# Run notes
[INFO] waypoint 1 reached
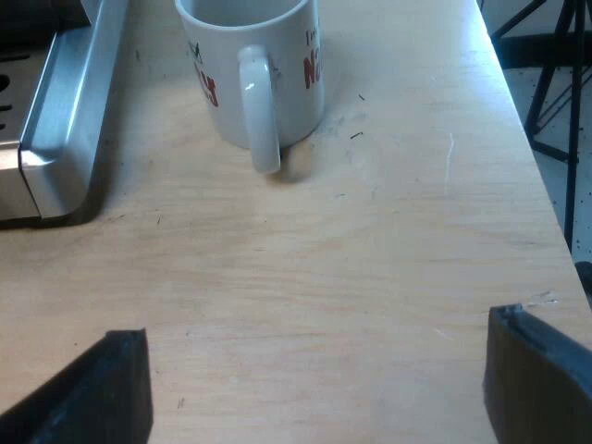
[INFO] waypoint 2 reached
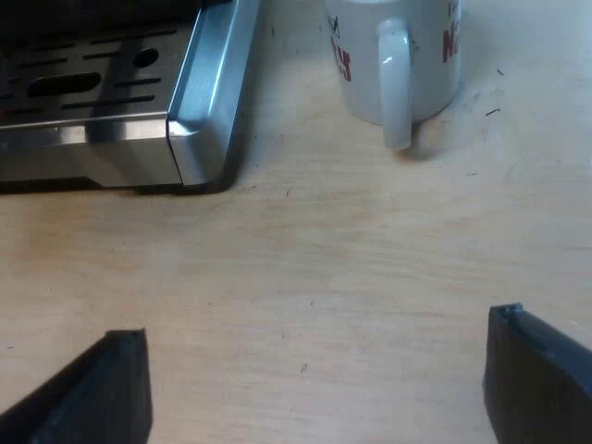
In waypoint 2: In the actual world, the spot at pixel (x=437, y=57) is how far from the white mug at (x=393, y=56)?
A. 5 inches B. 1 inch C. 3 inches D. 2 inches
D.
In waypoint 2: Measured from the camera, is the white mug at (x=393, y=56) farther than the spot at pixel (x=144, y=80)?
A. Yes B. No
B.
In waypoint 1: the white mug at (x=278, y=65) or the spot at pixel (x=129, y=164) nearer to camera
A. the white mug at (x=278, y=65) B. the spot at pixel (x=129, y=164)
A.
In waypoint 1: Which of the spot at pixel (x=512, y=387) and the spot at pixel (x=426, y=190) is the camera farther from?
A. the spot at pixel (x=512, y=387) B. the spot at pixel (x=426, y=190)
B.
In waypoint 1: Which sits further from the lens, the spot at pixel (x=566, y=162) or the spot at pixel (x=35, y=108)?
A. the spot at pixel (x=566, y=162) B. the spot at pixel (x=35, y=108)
A.
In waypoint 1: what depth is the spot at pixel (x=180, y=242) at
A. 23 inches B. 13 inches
B.
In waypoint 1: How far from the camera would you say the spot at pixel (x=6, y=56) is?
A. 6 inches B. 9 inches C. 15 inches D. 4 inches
C.
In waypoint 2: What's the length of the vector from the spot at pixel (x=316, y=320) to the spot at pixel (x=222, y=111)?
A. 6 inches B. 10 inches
A.
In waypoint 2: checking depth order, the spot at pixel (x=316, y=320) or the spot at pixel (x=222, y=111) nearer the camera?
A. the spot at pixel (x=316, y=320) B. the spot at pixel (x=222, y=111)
A.
